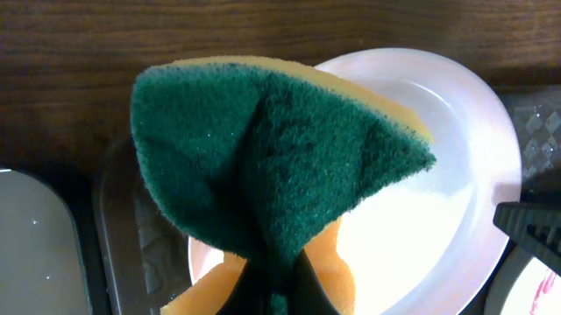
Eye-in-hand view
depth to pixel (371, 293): 187 mm
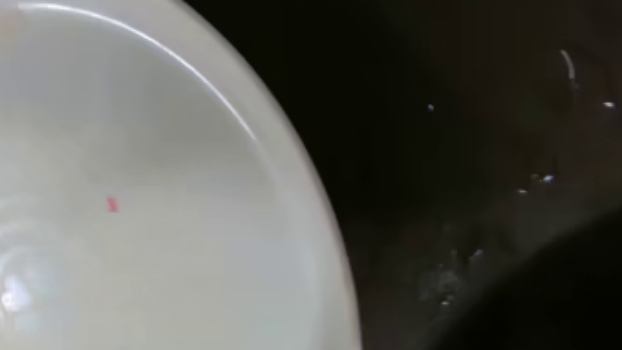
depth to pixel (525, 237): 130 mm
